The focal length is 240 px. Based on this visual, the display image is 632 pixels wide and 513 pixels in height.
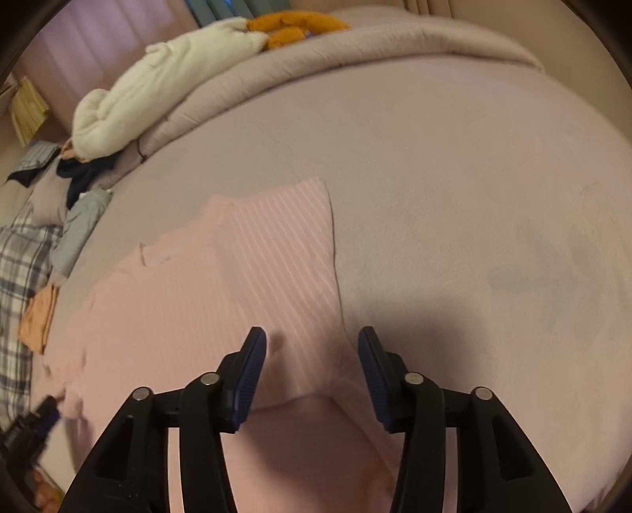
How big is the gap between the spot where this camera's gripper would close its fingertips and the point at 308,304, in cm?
2.3

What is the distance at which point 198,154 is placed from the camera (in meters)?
0.33

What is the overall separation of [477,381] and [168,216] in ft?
1.12

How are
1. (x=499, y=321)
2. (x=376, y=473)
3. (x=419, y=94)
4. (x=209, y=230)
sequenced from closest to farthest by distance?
(x=376, y=473), (x=499, y=321), (x=209, y=230), (x=419, y=94)

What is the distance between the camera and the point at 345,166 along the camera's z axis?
0.669 ft

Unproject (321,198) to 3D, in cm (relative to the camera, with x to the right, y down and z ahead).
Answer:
(0.5, -5.6, 18.3)

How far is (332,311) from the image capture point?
138 millimetres

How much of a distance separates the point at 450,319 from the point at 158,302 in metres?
0.23

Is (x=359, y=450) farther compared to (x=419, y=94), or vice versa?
(x=419, y=94)

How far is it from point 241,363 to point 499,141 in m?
0.29

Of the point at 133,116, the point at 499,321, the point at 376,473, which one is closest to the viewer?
the point at 376,473

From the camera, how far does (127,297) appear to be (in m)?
0.21

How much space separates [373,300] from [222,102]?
49.4cm

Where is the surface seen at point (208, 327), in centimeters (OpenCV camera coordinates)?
(-7.5, 4.0, 15.8)

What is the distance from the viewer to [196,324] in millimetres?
162

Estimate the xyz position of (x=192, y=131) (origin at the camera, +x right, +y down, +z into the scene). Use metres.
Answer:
(-0.263, -0.301, 0.414)

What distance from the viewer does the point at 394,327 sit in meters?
0.13

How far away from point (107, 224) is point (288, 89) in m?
0.44

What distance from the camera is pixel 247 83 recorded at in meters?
0.36

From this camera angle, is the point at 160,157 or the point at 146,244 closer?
the point at 146,244

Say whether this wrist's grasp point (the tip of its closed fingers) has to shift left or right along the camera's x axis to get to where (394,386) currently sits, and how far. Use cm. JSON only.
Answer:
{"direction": "right", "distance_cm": 2.6}

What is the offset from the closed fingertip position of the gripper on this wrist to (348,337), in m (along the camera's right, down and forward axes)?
(0.017, 0.000, 0.002)

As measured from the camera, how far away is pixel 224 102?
1.275 ft

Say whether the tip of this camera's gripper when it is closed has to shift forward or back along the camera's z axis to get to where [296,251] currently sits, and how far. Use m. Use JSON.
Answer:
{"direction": "forward", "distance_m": 0.036}

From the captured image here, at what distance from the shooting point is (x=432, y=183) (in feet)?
0.55

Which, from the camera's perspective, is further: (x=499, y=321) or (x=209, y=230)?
(x=209, y=230)

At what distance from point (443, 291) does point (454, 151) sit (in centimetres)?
14.3
